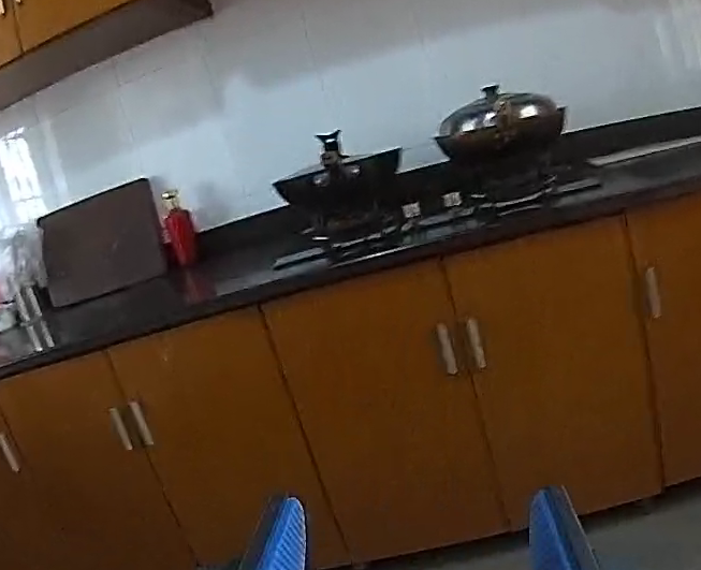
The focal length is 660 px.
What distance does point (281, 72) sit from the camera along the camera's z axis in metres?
1.792

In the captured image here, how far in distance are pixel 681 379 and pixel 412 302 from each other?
606 millimetres

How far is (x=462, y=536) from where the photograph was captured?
1.432 metres

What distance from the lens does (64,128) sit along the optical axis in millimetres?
1905

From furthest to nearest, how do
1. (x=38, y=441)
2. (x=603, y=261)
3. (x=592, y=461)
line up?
1. (x=38, y=441)
2. (x=592, y=461)
3. (x=603, y=261)

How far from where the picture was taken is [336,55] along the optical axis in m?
1.765

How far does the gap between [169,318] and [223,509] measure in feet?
1.533

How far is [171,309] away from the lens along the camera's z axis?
1404mm

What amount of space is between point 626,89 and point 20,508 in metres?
2.007

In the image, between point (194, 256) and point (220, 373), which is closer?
point (220, 373)

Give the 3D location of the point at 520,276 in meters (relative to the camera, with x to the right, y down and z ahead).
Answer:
(0.332, -0.019, 1.274)

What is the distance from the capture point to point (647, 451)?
1334mm

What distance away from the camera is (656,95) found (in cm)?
167.5

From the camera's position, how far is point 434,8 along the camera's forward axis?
67.21 inches

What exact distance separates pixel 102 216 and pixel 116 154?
19.3 cm

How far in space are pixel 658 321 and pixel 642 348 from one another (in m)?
0.066

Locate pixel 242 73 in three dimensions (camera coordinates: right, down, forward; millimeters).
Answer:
(-314, -601, 1807)

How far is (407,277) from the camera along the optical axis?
4.258 ft

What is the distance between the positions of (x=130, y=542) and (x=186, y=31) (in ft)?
4.613

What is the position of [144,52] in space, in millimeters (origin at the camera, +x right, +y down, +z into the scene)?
(-621, -696, 1829)

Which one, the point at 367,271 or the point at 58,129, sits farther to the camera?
the point at 58,129

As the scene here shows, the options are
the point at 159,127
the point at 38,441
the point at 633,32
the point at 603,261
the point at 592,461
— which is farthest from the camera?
the point at 159,127

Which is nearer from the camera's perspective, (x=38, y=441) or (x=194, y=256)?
(x=38, y=441)
